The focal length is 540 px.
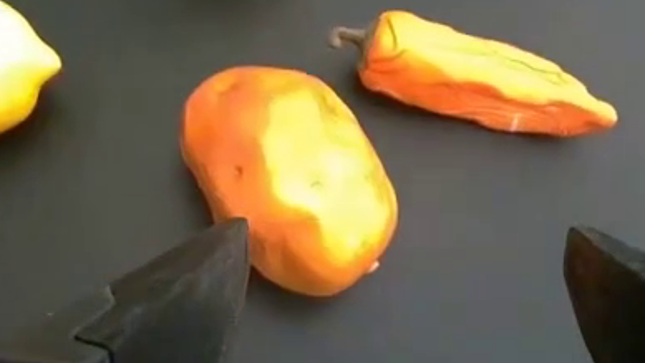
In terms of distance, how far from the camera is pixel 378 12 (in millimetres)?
273

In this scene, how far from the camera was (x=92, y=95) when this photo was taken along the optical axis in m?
0.230

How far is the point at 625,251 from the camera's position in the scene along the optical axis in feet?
0.289

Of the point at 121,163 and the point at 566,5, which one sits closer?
the point at 121,163

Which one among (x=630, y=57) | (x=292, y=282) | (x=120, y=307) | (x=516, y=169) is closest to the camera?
(x=120, y=307)

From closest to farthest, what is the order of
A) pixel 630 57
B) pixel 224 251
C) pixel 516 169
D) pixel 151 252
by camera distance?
pixel 224 251, pixel 151 252, pixel 516 169, pixel 630 57

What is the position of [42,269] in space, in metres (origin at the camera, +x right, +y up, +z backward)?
(-0.099, -0.031, -0.201)

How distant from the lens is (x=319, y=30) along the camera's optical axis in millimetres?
263

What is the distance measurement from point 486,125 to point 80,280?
0.182 m

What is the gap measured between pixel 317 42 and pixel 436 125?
0.231 ft

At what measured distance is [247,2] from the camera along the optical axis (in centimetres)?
26.2

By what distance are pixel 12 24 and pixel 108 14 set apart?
58mm

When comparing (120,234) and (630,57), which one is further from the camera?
(630,57)

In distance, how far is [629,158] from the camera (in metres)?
0.263

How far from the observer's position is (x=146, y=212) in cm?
21.4

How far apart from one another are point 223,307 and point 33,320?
0.436 feet

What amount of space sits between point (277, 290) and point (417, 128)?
9.8cm

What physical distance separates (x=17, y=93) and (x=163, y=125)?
54mm

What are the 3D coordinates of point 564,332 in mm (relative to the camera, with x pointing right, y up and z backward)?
(102, -63, -222)

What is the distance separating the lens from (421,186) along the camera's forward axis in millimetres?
238

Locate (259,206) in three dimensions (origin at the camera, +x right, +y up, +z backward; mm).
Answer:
(-19, -7, -170)

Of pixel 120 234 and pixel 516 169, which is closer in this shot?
pixel 120 234

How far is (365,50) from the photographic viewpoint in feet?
0.763
